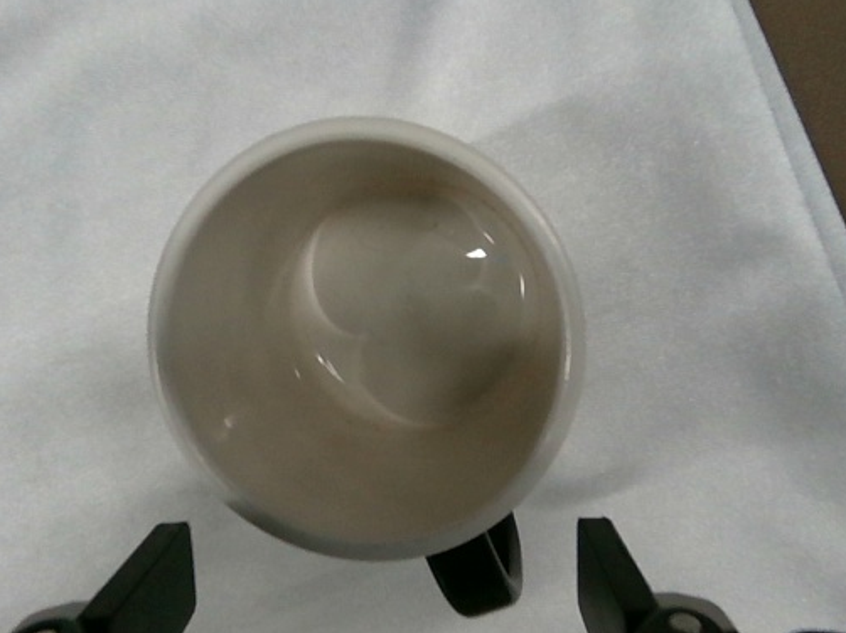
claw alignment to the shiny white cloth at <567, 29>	Right by 2.2 in, up by 5.4 in.
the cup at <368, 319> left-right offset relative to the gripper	Left by 0.4 in.
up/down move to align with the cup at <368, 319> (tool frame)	Up by 1.7 in.
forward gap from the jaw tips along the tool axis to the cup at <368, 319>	2.5 in.
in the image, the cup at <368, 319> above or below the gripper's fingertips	Above.
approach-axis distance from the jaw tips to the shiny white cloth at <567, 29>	2.3 in.
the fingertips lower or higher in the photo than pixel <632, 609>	Higher.
